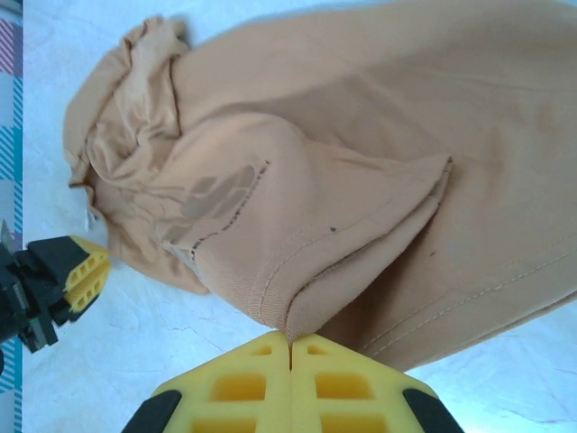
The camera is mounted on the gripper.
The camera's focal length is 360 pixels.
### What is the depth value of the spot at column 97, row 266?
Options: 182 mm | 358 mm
358 mm

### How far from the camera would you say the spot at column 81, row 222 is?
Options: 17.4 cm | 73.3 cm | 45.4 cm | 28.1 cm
45.4 cm

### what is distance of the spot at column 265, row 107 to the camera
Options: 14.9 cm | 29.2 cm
29.2 cm

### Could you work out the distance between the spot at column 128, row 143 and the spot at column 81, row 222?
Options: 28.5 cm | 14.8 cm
14.8 cm

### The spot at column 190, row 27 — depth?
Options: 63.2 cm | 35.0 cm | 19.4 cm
35.0 cm

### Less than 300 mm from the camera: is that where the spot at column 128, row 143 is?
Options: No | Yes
No

